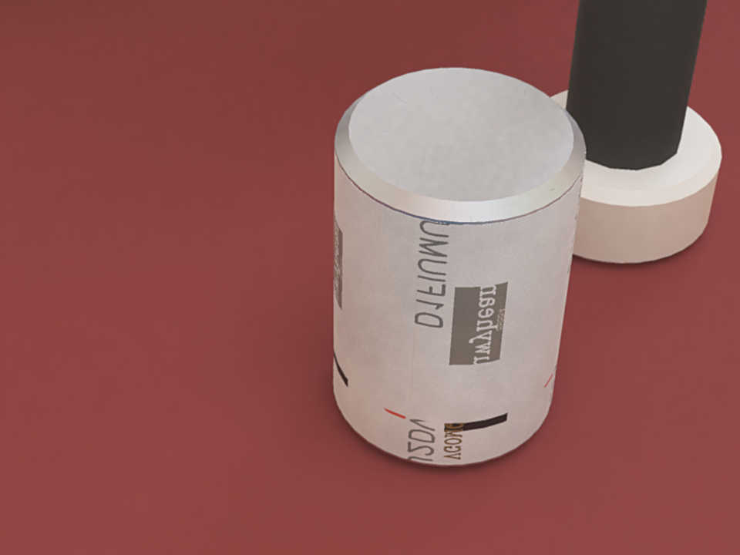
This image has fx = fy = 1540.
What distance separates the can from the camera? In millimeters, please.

437

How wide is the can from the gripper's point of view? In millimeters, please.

72

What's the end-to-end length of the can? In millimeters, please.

126

